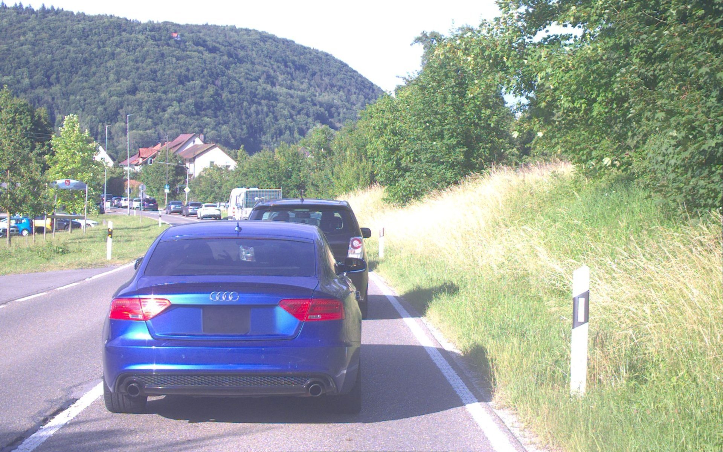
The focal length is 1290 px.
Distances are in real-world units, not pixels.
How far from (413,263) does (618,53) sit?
856 centimetres

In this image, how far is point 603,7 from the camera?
23.0 meters

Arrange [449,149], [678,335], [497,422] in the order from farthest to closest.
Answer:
[449,149], [678,335], [497,422]

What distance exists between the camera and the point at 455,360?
12.9 m

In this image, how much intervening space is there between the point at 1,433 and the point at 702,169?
13.7 metres

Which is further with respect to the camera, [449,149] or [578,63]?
[449,149]

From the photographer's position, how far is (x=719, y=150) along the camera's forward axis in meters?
17.2

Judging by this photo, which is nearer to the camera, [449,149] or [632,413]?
[632,413]

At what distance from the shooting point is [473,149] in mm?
56461

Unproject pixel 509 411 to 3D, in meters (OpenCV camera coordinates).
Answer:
(1.13, 1.42, 9.74)

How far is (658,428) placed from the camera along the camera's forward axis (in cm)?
805

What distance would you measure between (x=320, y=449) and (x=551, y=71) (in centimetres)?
1611

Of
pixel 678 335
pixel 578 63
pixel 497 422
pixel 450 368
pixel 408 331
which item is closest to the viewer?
pixel 497 422

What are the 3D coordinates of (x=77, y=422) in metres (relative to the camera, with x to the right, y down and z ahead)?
(-1.95, 1.39, 8.97)

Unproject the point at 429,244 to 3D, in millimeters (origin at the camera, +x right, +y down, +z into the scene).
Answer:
(1803, 588, 32930)

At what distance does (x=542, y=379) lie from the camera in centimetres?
1057

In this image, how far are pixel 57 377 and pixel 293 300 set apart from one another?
3.73 m

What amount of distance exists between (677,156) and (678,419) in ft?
41.0

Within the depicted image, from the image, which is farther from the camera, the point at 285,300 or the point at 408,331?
the point at 408,331

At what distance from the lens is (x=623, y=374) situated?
10229 mm

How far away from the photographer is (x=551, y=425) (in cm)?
868

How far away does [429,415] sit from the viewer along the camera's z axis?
9.42 metres

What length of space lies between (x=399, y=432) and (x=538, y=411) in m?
1.12
